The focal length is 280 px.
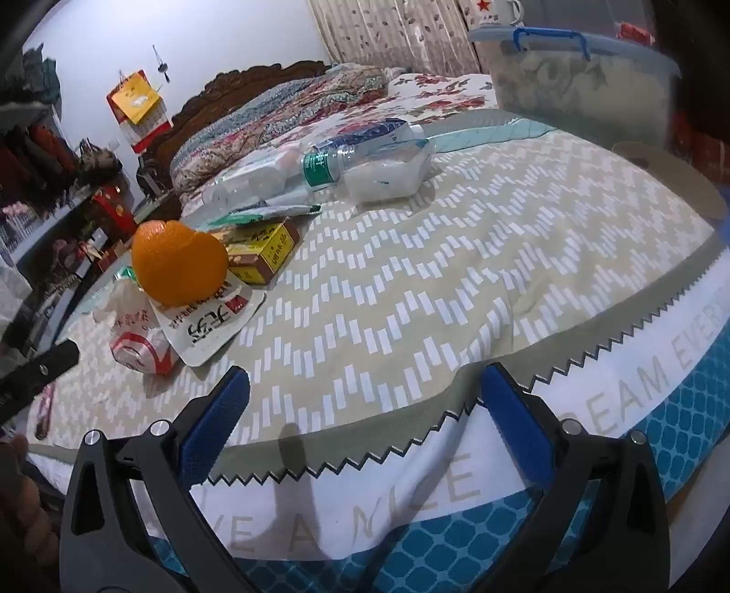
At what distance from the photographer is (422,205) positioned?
0.21 meters

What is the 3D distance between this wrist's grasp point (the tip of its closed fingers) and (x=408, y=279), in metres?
0.06

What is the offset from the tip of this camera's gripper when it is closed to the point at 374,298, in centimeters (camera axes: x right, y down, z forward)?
(0.4, -3.4, 2.6)

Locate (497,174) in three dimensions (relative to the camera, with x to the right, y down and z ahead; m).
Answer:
(0.122, -0.110, 0.223)

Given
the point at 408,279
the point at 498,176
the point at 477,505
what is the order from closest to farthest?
the point at 477,505 → the point at 408,279 → the point at 498,176

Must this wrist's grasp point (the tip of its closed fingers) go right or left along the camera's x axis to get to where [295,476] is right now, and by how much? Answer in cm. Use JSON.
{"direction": "left", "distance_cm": 3.0}

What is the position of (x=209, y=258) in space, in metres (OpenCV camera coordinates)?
(-0.110, -0.025, 0.177)

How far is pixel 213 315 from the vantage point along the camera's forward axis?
176 millimetres

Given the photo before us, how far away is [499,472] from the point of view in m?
0.08

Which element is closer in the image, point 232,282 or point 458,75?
point 232,282

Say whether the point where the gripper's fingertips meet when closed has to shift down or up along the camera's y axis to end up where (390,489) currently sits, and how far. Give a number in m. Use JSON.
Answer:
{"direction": "down", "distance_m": 0.036}

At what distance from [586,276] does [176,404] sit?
254 millimetres

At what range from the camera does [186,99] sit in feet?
4.82

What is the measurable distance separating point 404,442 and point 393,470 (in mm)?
12

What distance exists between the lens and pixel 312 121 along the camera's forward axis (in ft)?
4.03

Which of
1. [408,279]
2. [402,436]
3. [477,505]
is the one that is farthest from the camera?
[408,279]

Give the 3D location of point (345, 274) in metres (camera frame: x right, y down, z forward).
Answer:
(-0.012, -0.012, 0.175)

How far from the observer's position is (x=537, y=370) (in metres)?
0.10

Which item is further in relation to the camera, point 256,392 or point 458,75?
point 458,75

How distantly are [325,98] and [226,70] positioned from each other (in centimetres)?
115.5

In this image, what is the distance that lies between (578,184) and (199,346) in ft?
1.08

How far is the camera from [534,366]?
10.2 centimetres

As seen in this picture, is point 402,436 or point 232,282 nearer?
point 402,436

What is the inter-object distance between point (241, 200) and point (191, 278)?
162 mm

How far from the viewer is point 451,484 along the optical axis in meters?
0.08

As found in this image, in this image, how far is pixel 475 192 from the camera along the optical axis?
207mm

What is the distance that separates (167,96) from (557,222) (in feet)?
8.31
